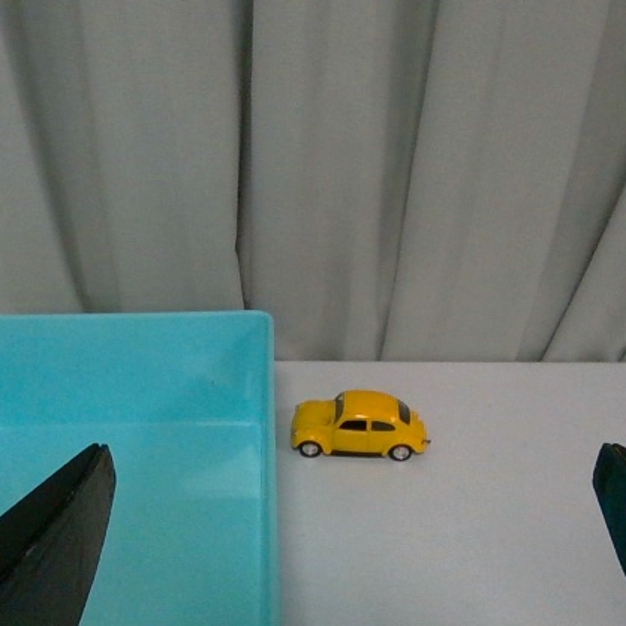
**Question:** What's the forward offset of the toy at [357, 423] from the fingertips along the tool axis? (Unit: centimeters) Digits only.
**Answer:** 27.0

**Question:** For alignment with the turquoise bin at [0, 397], is a left correction of the hand required?
**Answer:** yes

**Question:** L/R offset to the toy at [357, 423] from the tips? (Unit: centimeters)
**Answer:** right 4.0

**Question:** how far till the fingertips are even with the turquoise bin
(Unit: centimeters) Digits only.
**Answer:** 30.1

